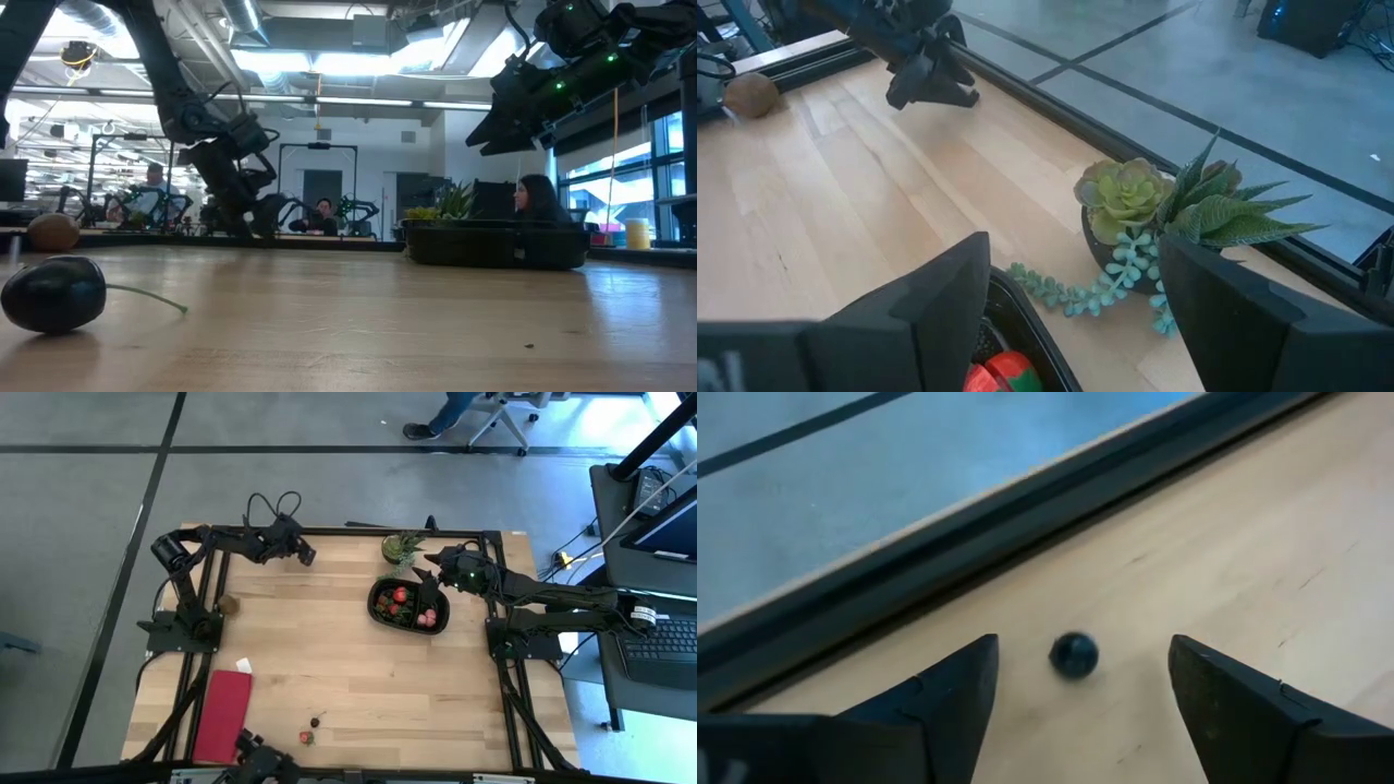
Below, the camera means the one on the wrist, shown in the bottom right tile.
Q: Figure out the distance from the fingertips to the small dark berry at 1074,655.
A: 0.1 inches.
